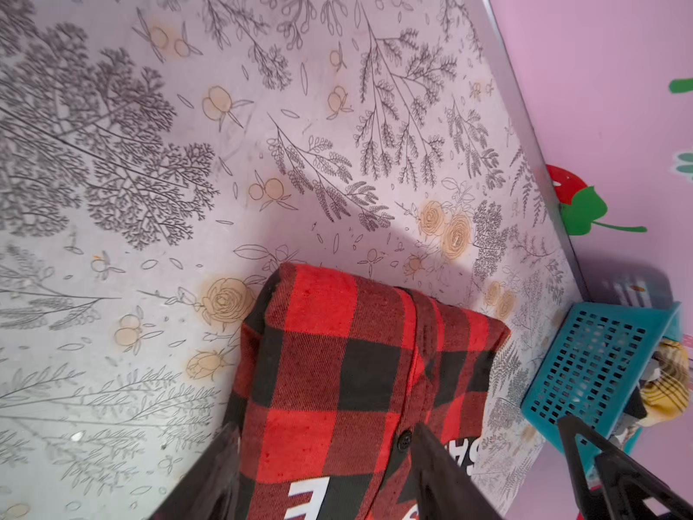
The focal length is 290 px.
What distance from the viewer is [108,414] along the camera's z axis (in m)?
0.145

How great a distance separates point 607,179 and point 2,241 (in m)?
0.478

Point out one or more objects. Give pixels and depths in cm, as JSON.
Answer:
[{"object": "turquoise perforated basket", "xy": [589, 360], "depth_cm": 42.9}, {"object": "plaid cloth", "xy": [342, 360], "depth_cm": 16.5}]

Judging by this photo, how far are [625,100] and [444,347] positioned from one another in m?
0.242

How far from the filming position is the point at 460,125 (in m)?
0.239

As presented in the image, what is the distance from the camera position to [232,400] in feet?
0.552

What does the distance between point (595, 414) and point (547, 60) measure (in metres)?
0.406

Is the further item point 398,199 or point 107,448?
point 398,199

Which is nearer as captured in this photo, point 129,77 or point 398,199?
point 129,77

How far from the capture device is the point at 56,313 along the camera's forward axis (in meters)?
0.123

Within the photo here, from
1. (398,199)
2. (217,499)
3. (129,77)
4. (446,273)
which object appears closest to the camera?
(217,499)

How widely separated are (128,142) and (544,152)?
38.8cm

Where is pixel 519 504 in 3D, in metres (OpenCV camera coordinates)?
(0.381, 0.505, 0.648)

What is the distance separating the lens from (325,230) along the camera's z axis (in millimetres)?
194

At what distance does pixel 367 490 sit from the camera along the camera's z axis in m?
0.200

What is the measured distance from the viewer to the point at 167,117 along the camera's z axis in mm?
130

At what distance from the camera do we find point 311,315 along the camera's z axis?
0.151m

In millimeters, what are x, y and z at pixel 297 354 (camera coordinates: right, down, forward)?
(-26, 47, 150)
